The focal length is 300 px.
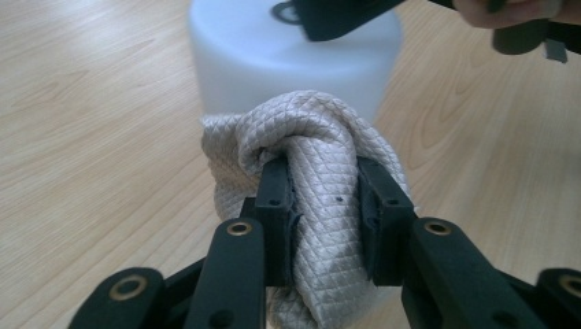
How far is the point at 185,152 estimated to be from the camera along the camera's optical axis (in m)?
0.22

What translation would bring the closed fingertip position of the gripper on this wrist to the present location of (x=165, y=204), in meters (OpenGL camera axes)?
(-0.091, -0.019, -0.079)

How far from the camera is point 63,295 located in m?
0.16

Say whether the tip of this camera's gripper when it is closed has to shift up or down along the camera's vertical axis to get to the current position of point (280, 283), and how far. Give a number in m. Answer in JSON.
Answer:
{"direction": "down", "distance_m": 0.024}

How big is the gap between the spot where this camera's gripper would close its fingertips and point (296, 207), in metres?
0.03

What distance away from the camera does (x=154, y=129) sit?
0.23 m

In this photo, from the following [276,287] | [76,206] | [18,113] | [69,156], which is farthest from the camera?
[18,113]

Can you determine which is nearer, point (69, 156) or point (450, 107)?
point (69, 156)

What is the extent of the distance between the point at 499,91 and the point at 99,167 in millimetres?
360

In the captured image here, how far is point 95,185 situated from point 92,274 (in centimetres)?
6.1

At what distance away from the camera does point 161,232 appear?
0.593 ft

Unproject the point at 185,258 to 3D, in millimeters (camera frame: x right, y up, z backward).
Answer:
(-61, -54, -172)

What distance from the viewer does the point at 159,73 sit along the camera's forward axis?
0.27 meters

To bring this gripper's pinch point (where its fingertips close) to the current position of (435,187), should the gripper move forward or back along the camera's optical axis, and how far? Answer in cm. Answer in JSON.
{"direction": "forward", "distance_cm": 10.3}

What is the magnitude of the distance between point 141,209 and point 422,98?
0.829ft

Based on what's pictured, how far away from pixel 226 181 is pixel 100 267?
0.330 feet

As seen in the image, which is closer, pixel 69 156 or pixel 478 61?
pixel 69 156

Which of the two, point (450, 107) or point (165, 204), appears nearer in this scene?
point (165, 204)

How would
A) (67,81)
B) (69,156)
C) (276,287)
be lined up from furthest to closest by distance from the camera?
(67,81) > (69,156) > (276,287)

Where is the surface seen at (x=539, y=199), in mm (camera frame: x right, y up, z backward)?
(183, -26, -218)

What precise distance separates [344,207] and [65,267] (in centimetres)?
16.8

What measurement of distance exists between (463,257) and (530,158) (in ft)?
0.81

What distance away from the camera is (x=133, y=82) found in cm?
26.0

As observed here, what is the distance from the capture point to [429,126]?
10.02 inches

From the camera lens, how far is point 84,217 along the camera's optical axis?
183 mm

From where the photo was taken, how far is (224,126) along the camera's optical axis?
0.348ft

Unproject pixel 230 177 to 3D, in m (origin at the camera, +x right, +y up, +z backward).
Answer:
(-0.025, -0.005, -0.124)
